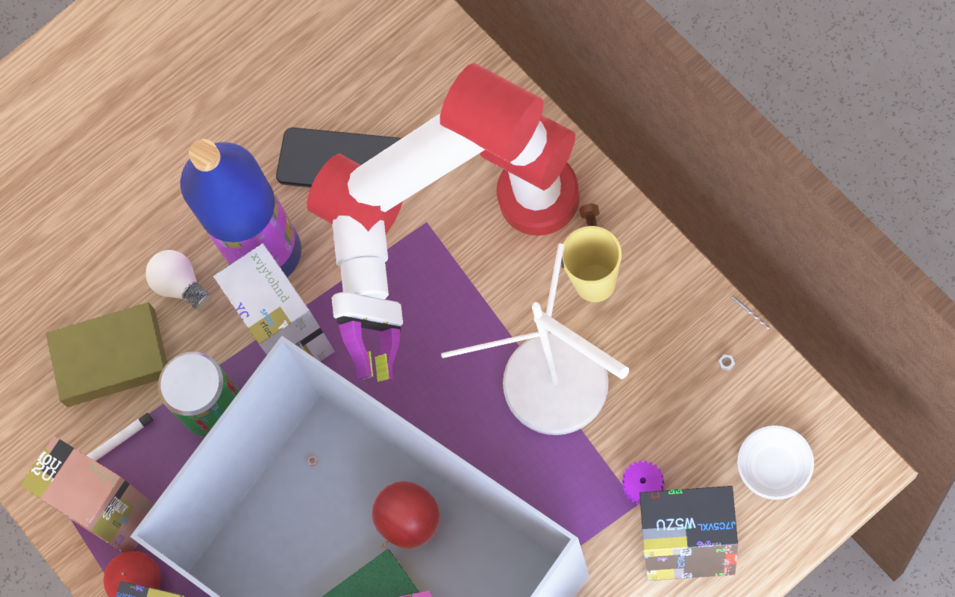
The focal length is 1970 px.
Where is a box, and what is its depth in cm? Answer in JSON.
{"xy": [271, 304], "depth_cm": 214.9}
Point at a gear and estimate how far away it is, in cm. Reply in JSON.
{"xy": [640, 476], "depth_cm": 218.4}
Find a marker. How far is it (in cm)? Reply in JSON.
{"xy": [120, 437], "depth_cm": 227.5}
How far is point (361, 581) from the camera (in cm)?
217.0
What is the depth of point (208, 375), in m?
2.183
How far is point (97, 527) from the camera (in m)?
2.110
